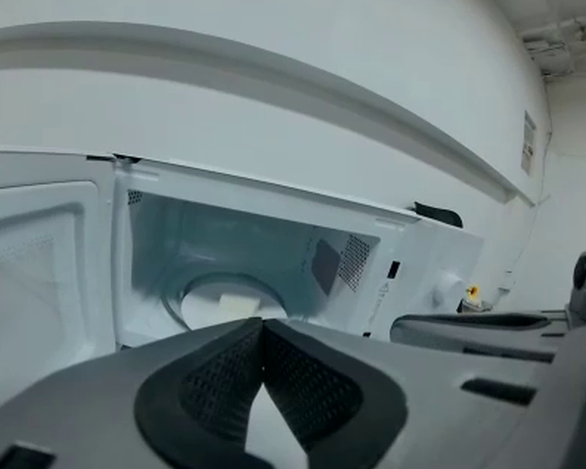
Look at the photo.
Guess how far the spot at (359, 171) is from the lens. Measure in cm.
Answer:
around 109.9 cm
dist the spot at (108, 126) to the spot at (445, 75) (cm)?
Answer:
around 170.9 cm
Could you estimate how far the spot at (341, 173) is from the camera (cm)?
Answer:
around 106.6 cm
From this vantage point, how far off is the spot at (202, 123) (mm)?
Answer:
around 784 mm
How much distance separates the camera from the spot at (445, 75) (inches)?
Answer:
around 38.3 in
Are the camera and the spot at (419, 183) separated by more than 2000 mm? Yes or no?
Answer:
no
